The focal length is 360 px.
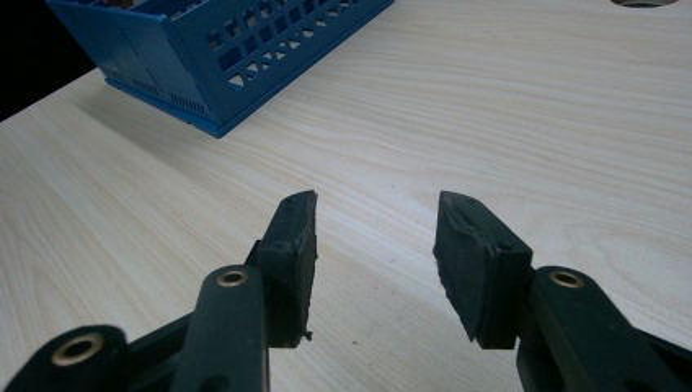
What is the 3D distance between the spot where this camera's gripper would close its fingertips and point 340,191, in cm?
10.8

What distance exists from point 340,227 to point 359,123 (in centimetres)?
9.4

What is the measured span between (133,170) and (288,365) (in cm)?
21.7

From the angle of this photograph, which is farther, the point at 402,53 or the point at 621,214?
the point at 402,53

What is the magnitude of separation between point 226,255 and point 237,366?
0.547ft

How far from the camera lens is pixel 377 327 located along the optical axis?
159 mm

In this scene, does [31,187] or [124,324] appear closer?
[124,324]

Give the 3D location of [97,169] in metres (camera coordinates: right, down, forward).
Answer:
(-0.210, -0.022, 0.299)

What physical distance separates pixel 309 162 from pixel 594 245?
0.17m

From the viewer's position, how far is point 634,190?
0.579 feet

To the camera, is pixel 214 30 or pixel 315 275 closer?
pixel 315 275

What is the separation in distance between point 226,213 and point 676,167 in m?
0.25

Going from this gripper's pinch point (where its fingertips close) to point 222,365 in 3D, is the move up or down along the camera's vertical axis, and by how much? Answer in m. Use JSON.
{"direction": "down", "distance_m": 0.017}

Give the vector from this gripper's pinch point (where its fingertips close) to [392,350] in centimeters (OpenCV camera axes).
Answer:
(1.1, 6.0, 3.9)

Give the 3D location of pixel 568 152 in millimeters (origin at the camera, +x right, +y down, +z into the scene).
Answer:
(127, -24, 201)

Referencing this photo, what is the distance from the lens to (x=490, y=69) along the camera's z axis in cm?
27.1

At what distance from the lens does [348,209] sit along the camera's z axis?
0.685 feet

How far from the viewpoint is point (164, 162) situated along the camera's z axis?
283mm

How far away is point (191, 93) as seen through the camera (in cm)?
28.0

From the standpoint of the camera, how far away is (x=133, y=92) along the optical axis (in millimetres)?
373

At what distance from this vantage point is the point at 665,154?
18.6 cm

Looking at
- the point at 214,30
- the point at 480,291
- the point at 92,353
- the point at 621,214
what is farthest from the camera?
the point at 214,30

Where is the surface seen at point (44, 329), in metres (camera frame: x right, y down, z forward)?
(-0.170, 0.075, 0.199)

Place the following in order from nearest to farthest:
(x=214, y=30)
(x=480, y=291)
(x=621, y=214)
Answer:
(x=480, y=291) → (x=621, y=214) → (x=214, y=30)

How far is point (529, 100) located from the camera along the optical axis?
0.24 m

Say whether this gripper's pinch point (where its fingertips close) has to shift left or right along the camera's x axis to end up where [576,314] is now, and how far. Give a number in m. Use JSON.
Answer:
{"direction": "right", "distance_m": 0.029}

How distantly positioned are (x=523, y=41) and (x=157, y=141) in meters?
0.32
